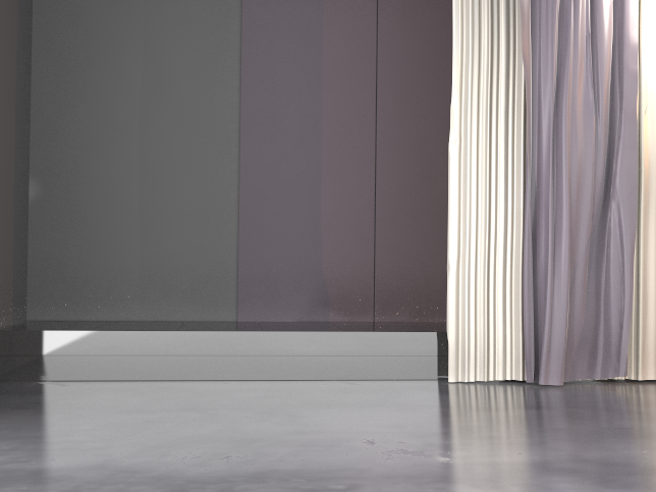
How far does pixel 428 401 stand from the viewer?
4.68 m

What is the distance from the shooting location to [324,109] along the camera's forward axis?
6616 mm

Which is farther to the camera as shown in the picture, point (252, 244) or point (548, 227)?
point (252, 244)

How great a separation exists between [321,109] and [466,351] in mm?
2182

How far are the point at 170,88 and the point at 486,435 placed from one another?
151 inches

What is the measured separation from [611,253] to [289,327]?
82.1 inches

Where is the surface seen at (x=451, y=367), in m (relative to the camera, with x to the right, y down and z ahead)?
(0.76, 0.74, 5.49)

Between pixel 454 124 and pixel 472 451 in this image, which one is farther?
pixel 454 124

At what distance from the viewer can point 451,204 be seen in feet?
18.2

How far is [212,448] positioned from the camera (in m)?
3.40

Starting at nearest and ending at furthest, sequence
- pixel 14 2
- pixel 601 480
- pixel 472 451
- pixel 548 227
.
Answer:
pixel 601 480 → pixel 472 451 → pixel 548 227 → pixel 14 2

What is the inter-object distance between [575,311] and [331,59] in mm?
2579

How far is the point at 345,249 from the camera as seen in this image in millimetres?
6608

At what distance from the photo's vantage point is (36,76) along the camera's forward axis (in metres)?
6.41

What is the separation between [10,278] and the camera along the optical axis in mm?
5876

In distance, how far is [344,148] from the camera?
662cm

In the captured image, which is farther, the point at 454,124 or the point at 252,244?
the point at 252,244

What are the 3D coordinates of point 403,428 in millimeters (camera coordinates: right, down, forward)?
(327, 786, 3883)

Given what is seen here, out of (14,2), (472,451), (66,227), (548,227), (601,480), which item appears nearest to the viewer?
(601,480)

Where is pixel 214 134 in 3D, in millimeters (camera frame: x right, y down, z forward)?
(-821, -803, 6541)

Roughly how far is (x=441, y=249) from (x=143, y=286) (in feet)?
7.19

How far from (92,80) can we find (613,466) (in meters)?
4.68

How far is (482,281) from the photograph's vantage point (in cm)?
553
